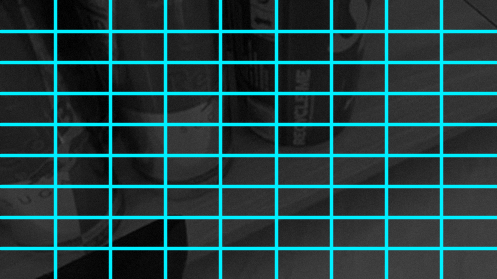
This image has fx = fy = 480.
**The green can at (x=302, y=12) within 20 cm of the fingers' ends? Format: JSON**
{"estimate": true}

